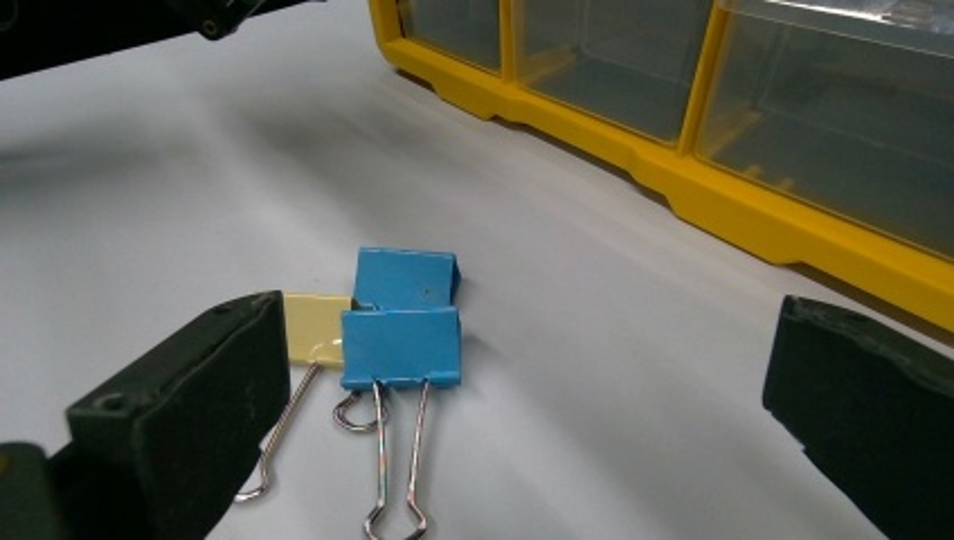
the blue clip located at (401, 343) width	0.026 meters
